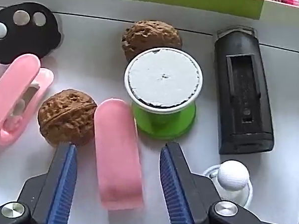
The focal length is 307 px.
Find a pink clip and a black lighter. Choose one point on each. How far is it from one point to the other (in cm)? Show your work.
Pink clip: pixel (118, 165), depth ≈ 11.8 cm
Black lighter: pixel (242, 100), depth ≈ 13.1 cm
Difference across the image ≈ 6.2 cm
Depth difference = 13.1 − 11.8 = 1.3 cm
Total distance = √(difference across the image² + depth difference²) = √(6.2² + 1.3²) = 6.3 cm
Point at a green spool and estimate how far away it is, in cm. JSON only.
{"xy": [163, 93], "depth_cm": 12.6}
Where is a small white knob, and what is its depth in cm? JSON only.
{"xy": [233, 175], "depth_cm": 10.2}
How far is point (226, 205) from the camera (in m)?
0.079
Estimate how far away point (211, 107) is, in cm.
15.4
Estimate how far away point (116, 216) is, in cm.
12.9
